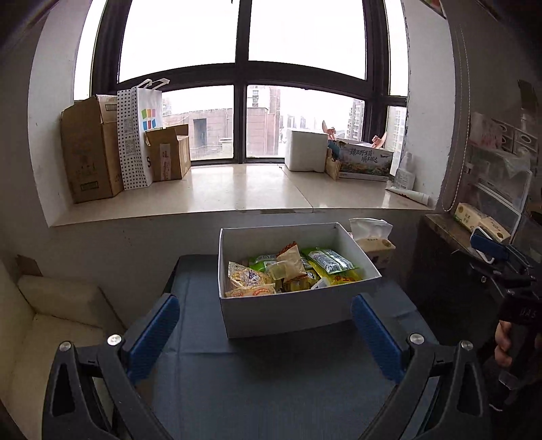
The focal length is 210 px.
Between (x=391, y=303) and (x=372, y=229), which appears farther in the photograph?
(x=372, y=229)

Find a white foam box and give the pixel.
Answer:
(307, 151)

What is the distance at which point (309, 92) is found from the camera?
0.864m

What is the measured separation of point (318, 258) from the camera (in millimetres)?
448

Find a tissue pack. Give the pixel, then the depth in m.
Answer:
[372, 242], 0.503 m

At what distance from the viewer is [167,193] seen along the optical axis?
2.050 ft

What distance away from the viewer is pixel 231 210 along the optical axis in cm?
52.2

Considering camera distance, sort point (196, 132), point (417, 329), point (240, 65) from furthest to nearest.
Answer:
point (196, 132), point (240, 65), point (417, 329)

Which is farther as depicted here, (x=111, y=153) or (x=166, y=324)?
(x=111, y=153)

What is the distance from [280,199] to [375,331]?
536 millimetres

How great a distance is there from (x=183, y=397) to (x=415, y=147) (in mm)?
1109

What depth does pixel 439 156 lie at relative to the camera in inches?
22.15

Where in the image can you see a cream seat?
[41,325]

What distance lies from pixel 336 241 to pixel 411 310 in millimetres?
268

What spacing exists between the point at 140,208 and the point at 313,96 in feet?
3.108

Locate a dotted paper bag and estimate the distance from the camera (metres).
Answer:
(139, 135), 0.580 metres

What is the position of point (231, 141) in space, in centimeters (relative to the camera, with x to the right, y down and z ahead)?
(-17.9, -46.3, 95.4)

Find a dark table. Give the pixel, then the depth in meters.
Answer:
(271, 389), 0.270 meters

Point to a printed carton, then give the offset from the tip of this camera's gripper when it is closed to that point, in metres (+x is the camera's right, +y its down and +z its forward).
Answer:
[366,161], offset (0.438, -0.360, 0.678)

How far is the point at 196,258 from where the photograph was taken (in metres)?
0.557

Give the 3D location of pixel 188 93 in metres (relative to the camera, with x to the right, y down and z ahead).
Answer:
(-0.382, -0.682, 0.780)

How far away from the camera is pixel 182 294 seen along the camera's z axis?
43.9 cm

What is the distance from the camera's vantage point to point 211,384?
0.887 feet
